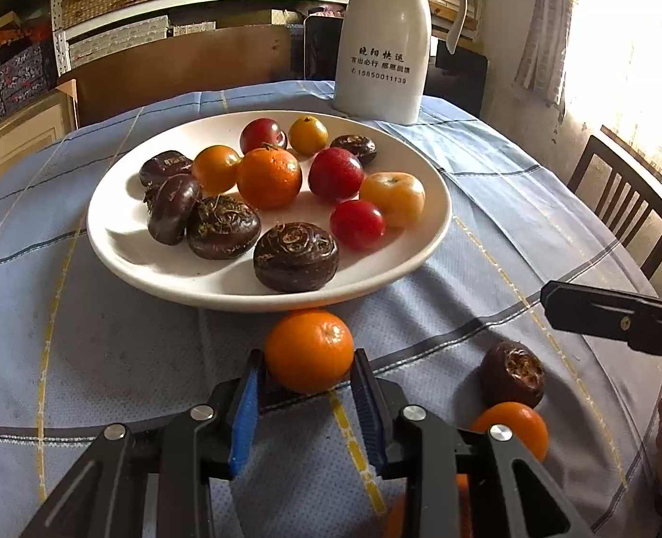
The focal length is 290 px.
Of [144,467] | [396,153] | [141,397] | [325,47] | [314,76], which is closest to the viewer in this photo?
[144,467]

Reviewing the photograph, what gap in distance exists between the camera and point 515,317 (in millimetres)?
166

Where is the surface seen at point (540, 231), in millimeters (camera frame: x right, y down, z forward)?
(217, -42, 246)

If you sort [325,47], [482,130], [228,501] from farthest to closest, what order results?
[325,47], [482,130], [228,501]

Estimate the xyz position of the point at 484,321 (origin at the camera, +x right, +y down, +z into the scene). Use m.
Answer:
(0.093, 0.030, 0.159)

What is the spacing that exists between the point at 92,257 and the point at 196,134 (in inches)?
6.08

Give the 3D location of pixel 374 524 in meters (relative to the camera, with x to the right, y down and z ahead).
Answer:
(0.020, 0.100, 0.083)

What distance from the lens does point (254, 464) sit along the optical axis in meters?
0.097

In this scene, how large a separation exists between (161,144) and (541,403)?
0.345 m

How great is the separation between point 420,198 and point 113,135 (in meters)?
0.444

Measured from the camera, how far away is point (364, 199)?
17.8 centimetres

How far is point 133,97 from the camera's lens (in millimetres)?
742

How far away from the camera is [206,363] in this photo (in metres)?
0.124

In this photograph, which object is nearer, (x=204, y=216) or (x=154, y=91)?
(x=204, y=216)

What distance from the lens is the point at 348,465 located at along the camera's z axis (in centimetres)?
10.1

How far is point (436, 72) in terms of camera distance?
1349 millimetres

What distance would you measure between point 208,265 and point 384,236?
10.5cm

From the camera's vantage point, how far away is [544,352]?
14.8cm

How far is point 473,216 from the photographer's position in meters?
0.241

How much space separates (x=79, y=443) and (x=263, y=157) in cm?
19.3

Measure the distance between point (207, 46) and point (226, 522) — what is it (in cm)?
120.4

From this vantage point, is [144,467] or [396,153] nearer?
[144,467]

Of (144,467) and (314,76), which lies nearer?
(144,467)
